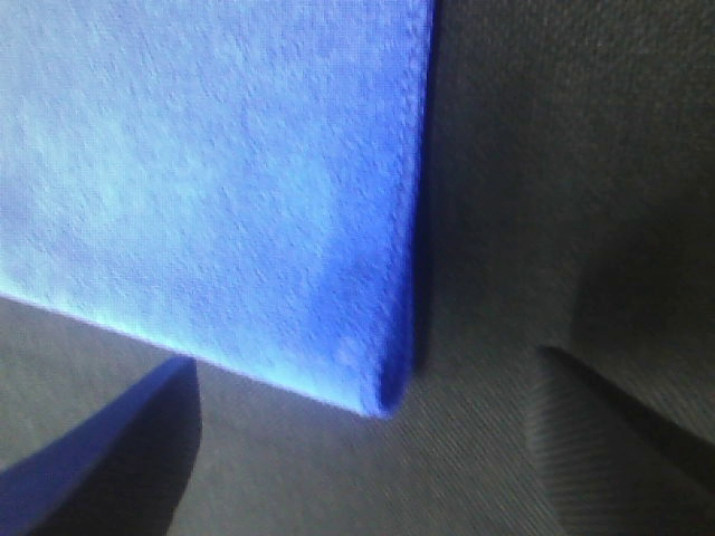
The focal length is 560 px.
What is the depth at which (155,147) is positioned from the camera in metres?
0.17

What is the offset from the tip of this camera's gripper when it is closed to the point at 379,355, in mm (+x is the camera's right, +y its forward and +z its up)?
(6, 34, 2)

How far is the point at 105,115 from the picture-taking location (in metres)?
0.17

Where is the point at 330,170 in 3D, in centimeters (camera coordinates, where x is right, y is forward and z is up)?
(-0.7, 14.7, 2.1)

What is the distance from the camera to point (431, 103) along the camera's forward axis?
0.13 metres

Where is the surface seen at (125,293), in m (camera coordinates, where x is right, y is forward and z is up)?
(-0.079, 0.193, -0.015)

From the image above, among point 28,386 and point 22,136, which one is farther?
point 28,386

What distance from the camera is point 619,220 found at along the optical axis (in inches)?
4.82

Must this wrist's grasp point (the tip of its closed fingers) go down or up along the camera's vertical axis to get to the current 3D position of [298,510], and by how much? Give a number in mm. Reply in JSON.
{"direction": "down", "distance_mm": 61}

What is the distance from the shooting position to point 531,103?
0.12 meters

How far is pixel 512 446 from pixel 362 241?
0.07m

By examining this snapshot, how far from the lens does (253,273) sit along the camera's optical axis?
16.8 centimetres

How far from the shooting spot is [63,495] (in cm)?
7.0

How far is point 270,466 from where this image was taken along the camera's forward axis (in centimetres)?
19.7

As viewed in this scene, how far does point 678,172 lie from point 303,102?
8.7 centimetres

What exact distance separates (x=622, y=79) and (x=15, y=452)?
0.964ft

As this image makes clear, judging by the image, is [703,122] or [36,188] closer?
[703,122]

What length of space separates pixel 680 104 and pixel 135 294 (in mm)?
166

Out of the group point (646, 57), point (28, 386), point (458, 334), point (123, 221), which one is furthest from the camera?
point (28, 386)

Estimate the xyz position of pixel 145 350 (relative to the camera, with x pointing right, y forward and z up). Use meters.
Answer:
(-0.077, 0.203, -0.037)

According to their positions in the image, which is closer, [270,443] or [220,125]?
[220,125]

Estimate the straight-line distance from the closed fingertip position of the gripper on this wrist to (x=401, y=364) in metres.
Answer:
0.04

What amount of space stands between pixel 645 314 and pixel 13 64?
0.20 metres

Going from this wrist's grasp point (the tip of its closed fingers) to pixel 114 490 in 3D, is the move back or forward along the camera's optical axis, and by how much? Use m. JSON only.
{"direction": "back", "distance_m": 0.038}

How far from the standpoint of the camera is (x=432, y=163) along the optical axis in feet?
0.45

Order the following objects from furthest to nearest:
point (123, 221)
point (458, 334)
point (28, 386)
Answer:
point (28, 386) > point (123, 221) > point (458, 334)

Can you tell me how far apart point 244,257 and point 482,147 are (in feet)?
0.26
